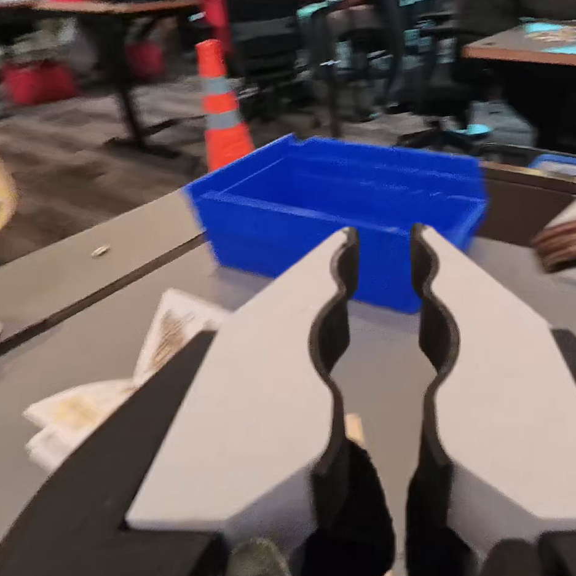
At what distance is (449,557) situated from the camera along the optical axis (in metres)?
0.292

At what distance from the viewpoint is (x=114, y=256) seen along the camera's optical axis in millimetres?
693

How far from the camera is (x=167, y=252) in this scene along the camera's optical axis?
684 mm

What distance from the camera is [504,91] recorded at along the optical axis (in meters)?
1.652

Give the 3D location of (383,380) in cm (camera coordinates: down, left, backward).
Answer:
(8.0, -9.0, -42.7)

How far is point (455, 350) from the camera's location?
8.8 cm

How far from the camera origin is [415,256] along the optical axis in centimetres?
12.6

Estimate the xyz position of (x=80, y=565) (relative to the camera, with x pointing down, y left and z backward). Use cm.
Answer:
(3.3, 2.3, -6.5)

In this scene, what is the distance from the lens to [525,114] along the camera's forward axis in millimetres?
1652

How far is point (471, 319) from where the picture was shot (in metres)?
0.093

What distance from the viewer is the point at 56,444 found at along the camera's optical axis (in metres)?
0.415
